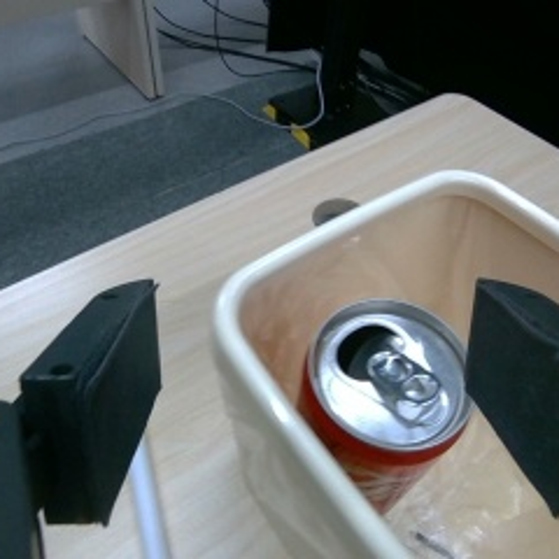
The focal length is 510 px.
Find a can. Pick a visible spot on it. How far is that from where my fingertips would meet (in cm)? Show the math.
Where the fingertips would meet: pixel (320, 313), depth ≈ 11.4 cm
Can: pixel (385, 404), depth ≈ 15.7 cm
Forward = object depth − fingertip depth = 15.7 − 11.4 = 4.3 cm
Right of the fingertips ≈ 2.4 cm
Down from the fingertips ≈ 3.1 cm
Total distance = √(forward² + right² + down²) = √(4.3² + 2.4² + 3.1²) = 5.8 cm
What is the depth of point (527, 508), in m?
0.28
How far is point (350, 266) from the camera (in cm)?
22.8
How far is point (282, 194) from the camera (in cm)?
44.4
